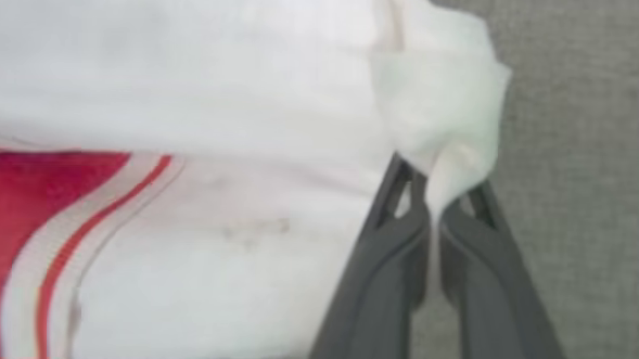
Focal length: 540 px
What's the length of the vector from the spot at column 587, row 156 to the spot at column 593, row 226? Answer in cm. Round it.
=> 2 cm
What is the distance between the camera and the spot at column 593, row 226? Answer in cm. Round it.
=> 14 cm
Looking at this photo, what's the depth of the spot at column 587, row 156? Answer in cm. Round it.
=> 14 cm
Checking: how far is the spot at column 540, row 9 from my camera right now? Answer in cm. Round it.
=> 15 cm
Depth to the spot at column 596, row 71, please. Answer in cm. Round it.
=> 14 cm
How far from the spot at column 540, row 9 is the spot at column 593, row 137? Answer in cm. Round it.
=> 4 cm
